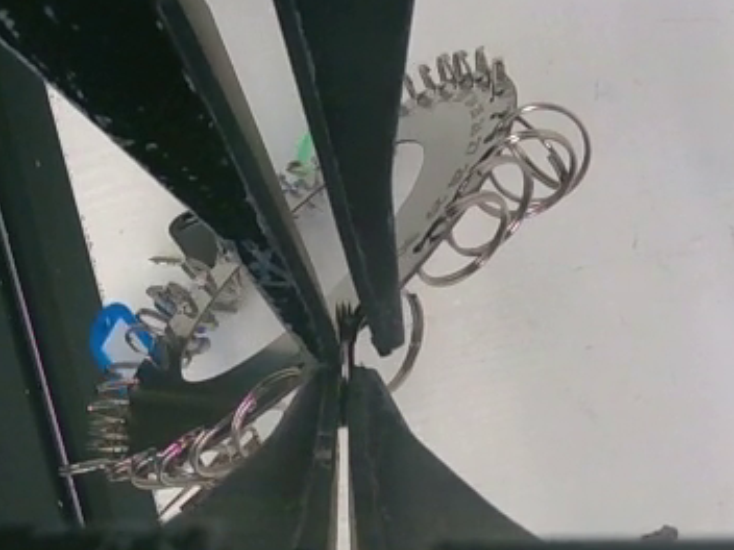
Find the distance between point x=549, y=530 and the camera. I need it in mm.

347 mm

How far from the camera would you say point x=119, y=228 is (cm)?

34.0 cm

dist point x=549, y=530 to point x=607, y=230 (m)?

0.131 m

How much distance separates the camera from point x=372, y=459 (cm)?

9.8 cm

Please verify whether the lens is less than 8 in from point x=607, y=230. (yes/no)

no

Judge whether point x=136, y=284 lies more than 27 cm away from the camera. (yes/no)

yes

